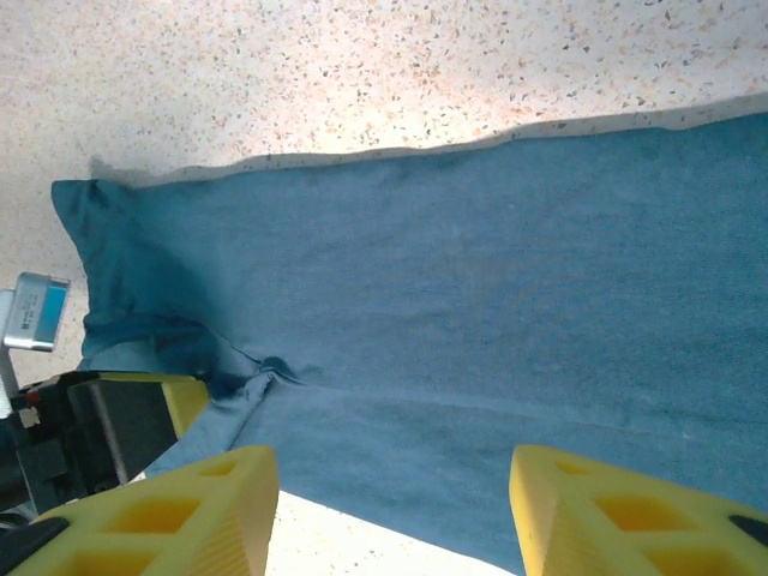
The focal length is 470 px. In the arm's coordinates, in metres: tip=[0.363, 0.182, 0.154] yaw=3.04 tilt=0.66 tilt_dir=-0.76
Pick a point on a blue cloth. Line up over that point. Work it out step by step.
Blue cloth: pixel (399, 321)
Where the gripper would land: (555, 348)
Offset right in the picture ≈ -0.081 m
Offset up in the picture ≈ 0.008 m
Picture right, in the arm's axes = (cos(yaw), sin(yaw)) = (cos(3.04), sin(3.04)) = (-0.995, 0.101)
Picture up, in the arm's axes = (-sin(yaw), cos(yaw)) = (-0.101, -0.995)
Move = offset right * picture right + offset up * picture up = -0.081 * (-0.995, 0.101) + 0.008 * (-0.101, -0.995) = (0.080, -0.016) m
New position = tip + move = (0.363, 0.182) + (0.080, -0.016) = (0.443, 0.166) m
Length of the move = sqrt(0.080^2 + (-0.016)^2) = 0.082 m
Lined up to begin with (within 0.02 m)? 0.082 >= 0.02, so no
